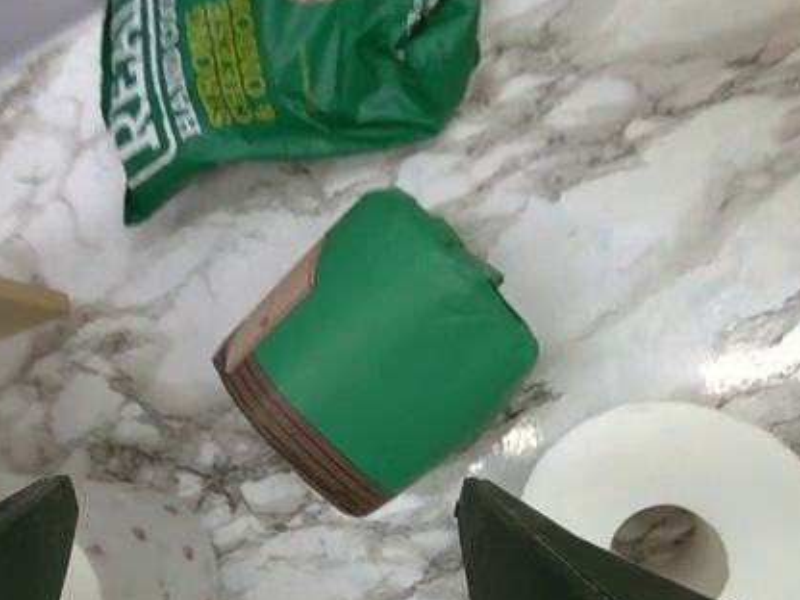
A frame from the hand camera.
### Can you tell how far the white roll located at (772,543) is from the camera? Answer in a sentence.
The distance from the camera to the white roll located at (772,543) is 24.4 centimetres.

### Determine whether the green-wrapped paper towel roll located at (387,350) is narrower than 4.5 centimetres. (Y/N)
N

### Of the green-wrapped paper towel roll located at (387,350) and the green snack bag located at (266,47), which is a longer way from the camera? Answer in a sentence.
As for the green-wrapped paper towel roll located at (387,350) and the green snack bag located at (266,47), the farther away is the green snack bag.

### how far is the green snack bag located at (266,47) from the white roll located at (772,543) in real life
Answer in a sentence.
The direct distance between the white roll located at (772,543) and the green snack bag located at (266,47) works out to 33.6 centimetres.

